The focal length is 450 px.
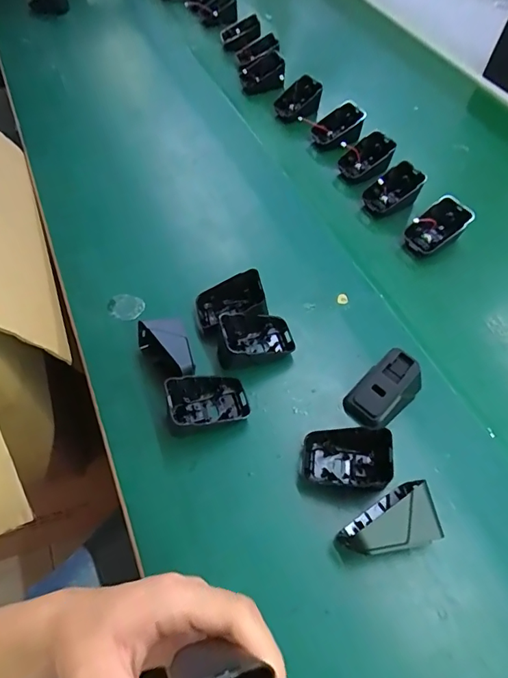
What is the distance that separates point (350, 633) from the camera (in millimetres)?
302

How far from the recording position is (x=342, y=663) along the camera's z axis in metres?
0.293

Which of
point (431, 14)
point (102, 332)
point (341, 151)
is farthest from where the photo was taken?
point (431, 14)

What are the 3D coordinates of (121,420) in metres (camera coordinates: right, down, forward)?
(-0.122, 0.075, 0.411)

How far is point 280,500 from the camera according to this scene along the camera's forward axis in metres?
0.354

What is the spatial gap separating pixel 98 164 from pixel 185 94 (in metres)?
0.173

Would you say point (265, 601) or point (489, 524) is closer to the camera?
point (265, 601)

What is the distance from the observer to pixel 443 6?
1.003 meters

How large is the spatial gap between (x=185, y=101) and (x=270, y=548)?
0.626 meters

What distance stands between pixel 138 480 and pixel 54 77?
644 mm

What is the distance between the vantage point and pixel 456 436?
384mm

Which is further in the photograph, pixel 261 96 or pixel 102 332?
pixel 261 96

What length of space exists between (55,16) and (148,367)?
32.24 inches

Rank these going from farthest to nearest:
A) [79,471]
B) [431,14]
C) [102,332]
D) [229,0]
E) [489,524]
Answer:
[431,14] > [229,0] > [79,471] > [102,332] > [489,524]

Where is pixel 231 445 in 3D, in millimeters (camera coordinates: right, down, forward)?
(-19, 90, 379)

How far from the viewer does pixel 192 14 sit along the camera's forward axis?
81.5 cm

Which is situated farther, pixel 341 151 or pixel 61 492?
pixel 61 492

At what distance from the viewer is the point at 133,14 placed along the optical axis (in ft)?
2.828

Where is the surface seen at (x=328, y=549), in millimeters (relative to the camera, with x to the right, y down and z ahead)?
(56, 157, 332)

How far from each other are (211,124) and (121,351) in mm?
384

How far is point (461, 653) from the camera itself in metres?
0.297

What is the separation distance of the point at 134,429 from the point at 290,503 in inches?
6.00

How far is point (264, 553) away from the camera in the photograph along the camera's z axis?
33.2 cm
